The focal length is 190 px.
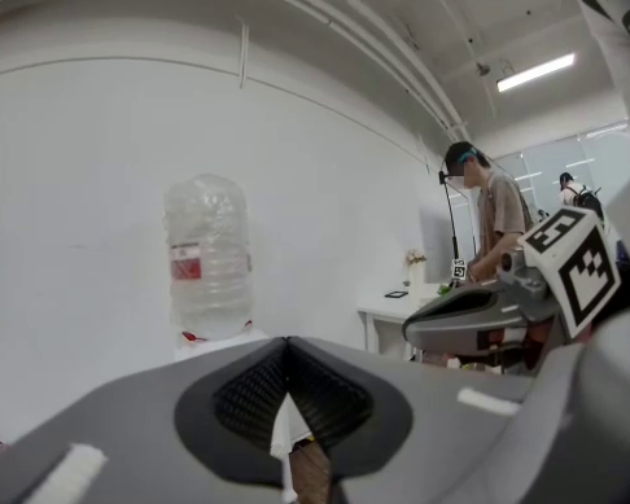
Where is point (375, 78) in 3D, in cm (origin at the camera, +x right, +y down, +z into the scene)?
(82.9, -207.3, 188.2)

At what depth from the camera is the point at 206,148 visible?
0.660 meters

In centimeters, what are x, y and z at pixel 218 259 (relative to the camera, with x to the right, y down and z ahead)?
(-24.5, 2.2, 45.8)

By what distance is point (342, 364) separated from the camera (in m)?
0.078

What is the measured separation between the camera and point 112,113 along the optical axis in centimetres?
39.6

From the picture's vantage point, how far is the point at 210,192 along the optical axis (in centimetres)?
44.0

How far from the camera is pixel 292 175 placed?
36.44 inches

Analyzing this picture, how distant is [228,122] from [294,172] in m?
0.404

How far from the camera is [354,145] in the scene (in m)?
1.312

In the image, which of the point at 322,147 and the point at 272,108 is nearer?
the point at 272,108

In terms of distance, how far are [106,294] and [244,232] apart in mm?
517

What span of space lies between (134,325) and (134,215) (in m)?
0.383

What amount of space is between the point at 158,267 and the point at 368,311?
1042 millimetres

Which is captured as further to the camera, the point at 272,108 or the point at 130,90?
the point at 272,108

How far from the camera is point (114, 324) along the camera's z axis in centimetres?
41.4

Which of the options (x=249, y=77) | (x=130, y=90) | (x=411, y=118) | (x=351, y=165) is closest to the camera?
(x=130, y=90)

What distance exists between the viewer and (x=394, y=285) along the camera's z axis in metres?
1.430

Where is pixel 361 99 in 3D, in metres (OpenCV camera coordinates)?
(0.479, -1.389, 1.522)

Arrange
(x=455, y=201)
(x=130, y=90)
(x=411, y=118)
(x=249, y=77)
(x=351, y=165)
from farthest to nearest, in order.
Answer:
1. (x=411, y=118)
2. (x=455, y=201)
3. (x=351, y=165)
4. (x=249, y=77)
5. (x=130, y=90)

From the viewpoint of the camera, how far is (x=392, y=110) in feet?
6.395

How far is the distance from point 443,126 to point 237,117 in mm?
2874

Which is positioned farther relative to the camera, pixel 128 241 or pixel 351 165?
pixel 351 165

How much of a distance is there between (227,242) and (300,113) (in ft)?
3.224
